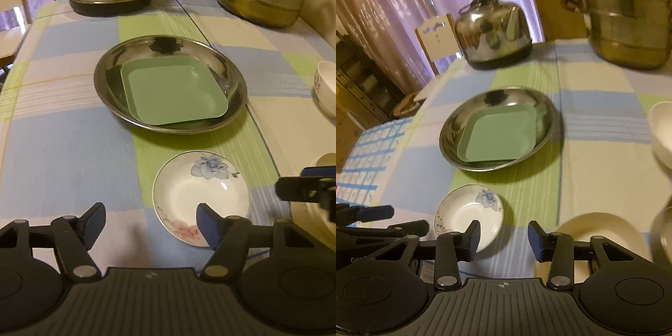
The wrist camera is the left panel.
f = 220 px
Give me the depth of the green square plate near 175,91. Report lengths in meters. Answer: I'd estimate 0.310m.
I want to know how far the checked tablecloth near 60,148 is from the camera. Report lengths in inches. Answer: I'd say 9.9in.
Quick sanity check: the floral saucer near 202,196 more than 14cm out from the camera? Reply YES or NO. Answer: YES
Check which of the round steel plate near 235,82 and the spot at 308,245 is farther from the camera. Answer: The round steel plate near 235,82 is more distant.
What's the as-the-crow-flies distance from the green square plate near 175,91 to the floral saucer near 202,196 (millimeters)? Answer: Roughly 158mm.
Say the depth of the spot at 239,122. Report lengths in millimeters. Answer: Close to 299mm.
